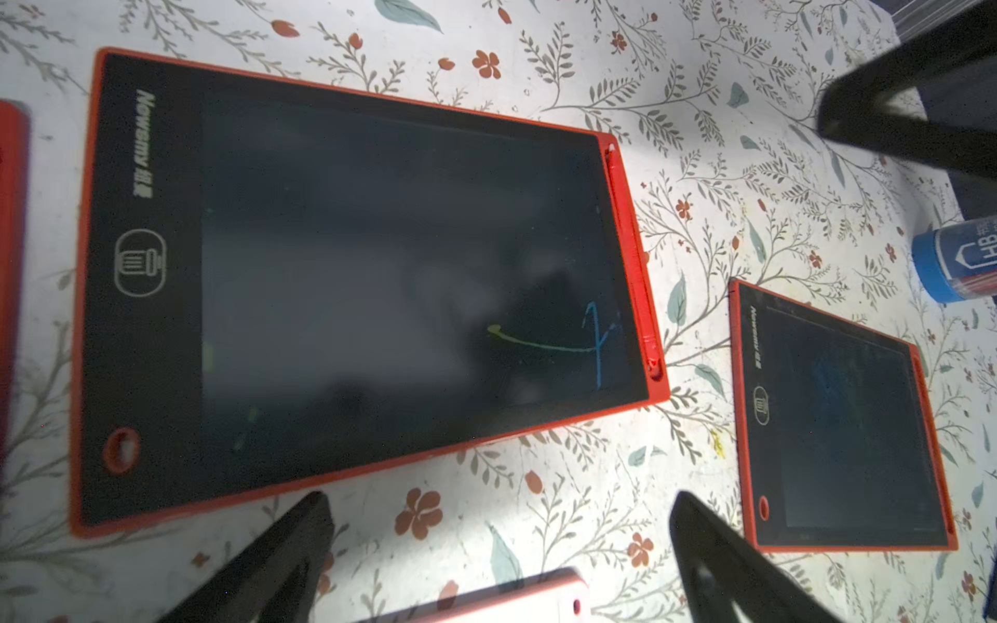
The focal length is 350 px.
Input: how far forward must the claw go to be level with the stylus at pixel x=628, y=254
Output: The stylus at pixel x=628, y=254 is 4.8 inches ahead.
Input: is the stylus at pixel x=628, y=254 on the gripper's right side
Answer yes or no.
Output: yes
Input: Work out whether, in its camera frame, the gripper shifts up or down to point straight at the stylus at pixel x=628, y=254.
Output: Up in the wrist-cam view.
